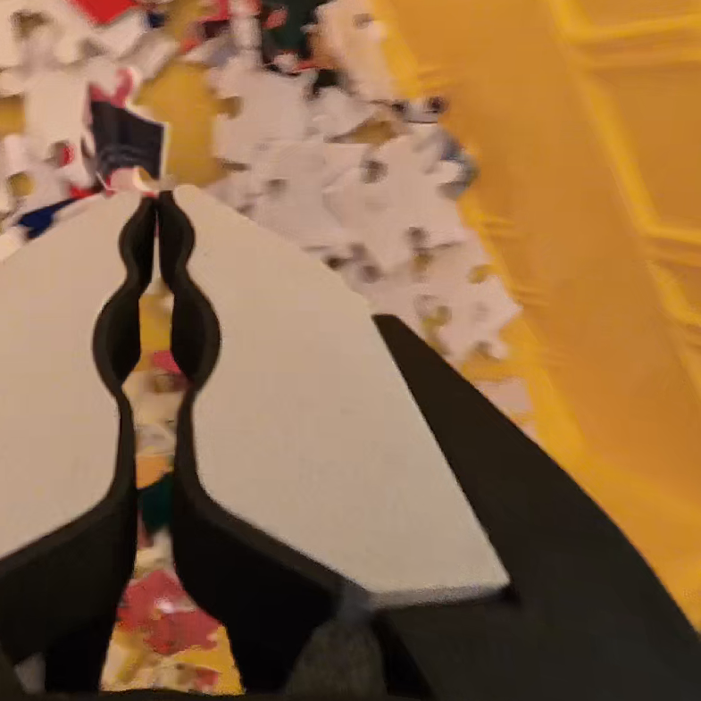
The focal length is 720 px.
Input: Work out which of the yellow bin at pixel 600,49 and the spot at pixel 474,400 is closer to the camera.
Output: spot at pixel 474,400
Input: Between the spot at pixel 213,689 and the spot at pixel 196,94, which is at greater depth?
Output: spot at pixel 213,689
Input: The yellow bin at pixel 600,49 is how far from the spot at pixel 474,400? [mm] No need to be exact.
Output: 94
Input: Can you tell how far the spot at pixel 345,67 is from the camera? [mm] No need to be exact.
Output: 162
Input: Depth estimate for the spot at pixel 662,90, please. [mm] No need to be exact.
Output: 148
